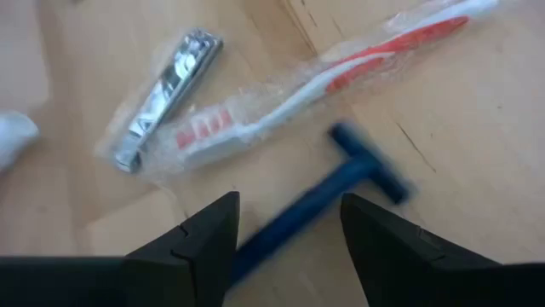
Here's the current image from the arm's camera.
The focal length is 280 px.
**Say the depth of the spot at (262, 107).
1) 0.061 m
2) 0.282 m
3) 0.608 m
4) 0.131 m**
4

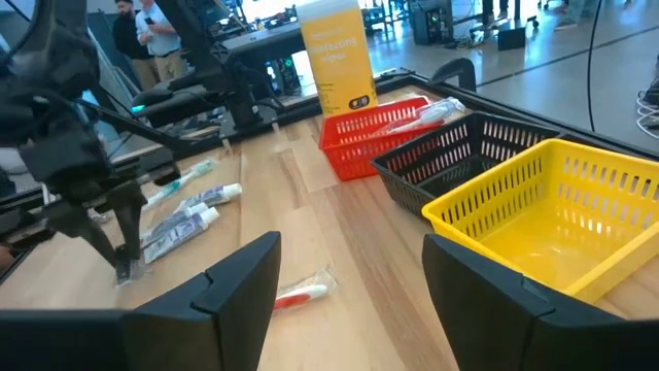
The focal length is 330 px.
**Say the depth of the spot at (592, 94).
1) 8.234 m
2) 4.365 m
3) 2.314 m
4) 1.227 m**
3

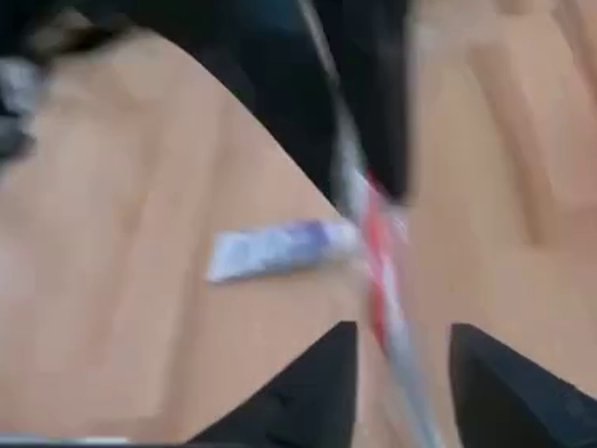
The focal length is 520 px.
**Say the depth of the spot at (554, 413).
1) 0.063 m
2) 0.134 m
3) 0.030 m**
1

